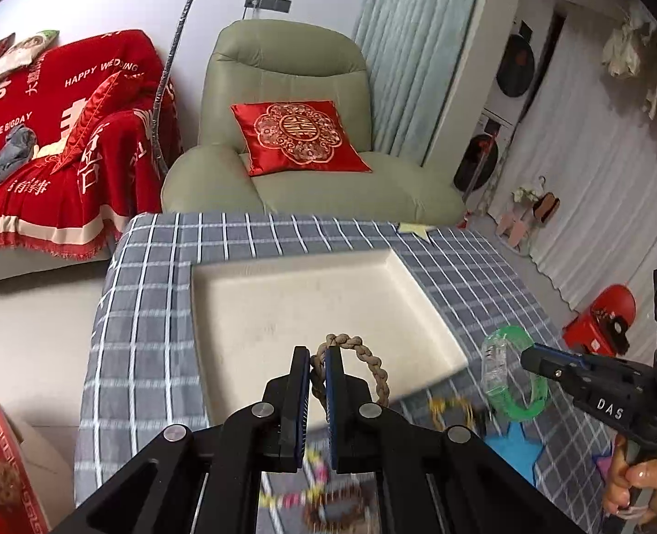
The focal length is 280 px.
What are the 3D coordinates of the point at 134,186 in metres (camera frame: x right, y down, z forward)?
(-0.563, -0.243, 0.666)

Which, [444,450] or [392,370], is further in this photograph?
[392,370]

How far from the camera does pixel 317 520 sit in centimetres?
16.6

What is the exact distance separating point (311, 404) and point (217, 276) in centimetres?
18.9

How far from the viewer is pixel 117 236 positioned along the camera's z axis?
0.709m

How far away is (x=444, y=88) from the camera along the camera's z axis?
1002 millimetres

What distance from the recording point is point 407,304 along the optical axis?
1.282 ft

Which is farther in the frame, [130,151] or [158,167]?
[158,167]

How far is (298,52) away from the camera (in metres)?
0.969

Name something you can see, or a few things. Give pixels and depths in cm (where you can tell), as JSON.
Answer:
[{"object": "green armchair", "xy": [296, 70], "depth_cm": 101.1}, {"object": "bangle", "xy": [511, 372]}, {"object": "brown bracelet", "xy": [338, 513]}, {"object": "braided tan rope bracelet", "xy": [373, 366]}, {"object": "grey checked cloth", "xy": [145, 298], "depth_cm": 28.6}, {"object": "red stool", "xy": [614, 301]}]

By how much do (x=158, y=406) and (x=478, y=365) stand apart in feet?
1.278

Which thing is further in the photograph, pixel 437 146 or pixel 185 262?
pixel 437 146

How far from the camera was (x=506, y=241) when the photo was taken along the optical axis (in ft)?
6.676

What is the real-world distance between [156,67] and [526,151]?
8.652 ft

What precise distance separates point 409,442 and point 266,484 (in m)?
0.197

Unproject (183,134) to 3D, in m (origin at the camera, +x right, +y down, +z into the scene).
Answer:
(-0.791, -0.744, 1.305)

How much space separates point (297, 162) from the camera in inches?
33.39

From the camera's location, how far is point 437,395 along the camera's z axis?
29.1cm
